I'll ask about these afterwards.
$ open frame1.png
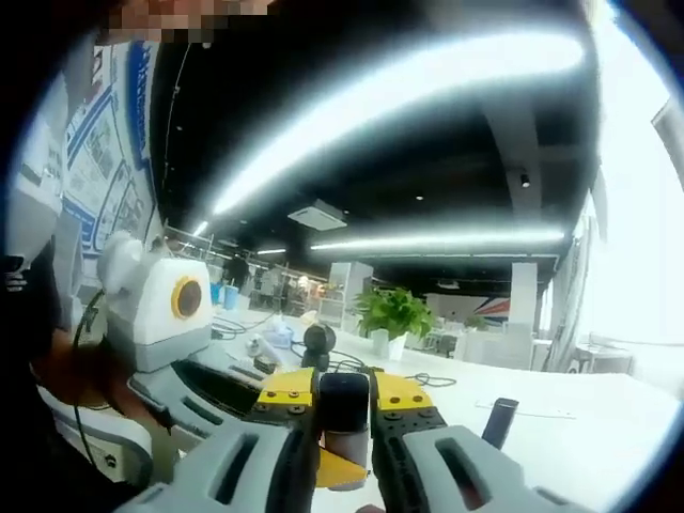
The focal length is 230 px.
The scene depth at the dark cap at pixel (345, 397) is 0.3ft.
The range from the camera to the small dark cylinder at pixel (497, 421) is 0.5ft.
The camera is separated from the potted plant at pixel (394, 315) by 2.9ft.
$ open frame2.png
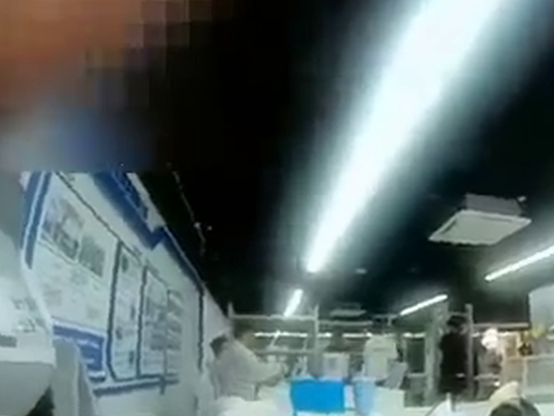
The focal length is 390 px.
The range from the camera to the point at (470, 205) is 12.0ft.
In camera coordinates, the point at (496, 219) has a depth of 12.2ft.
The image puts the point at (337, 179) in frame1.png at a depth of 10.2ft.
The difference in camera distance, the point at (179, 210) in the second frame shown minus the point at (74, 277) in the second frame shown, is 7.1ft.
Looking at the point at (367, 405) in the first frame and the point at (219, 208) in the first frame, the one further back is the point at (219, 208) in the first frame.
